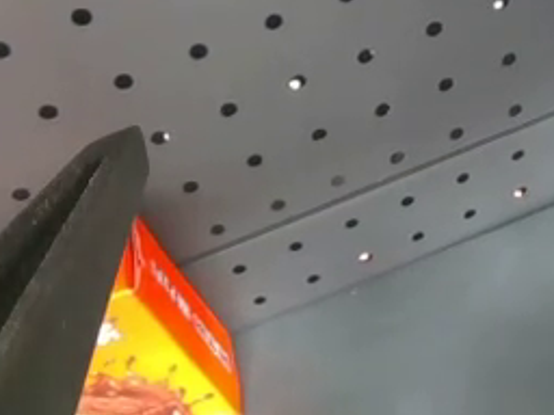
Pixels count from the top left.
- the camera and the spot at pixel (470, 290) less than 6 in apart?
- No
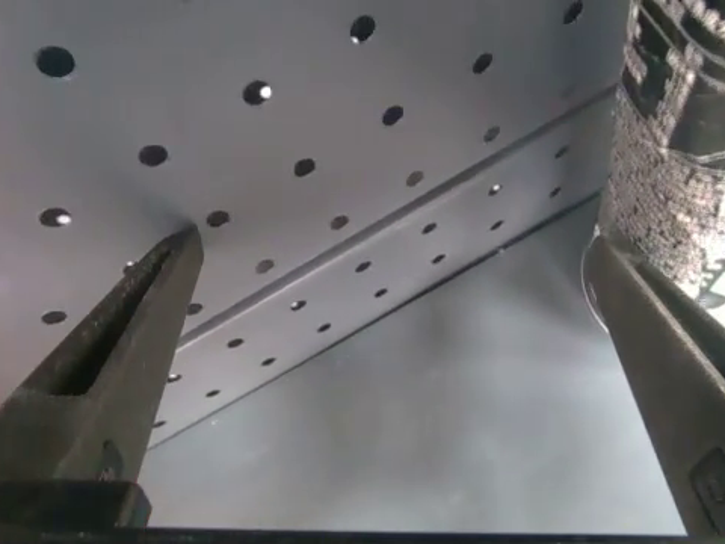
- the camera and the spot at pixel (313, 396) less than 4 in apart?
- No
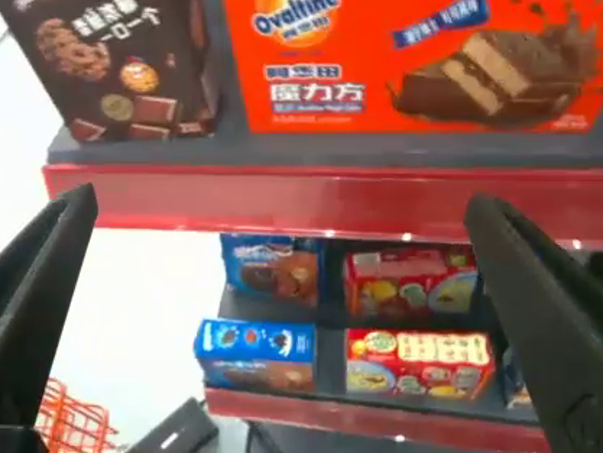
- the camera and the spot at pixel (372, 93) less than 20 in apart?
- Yes
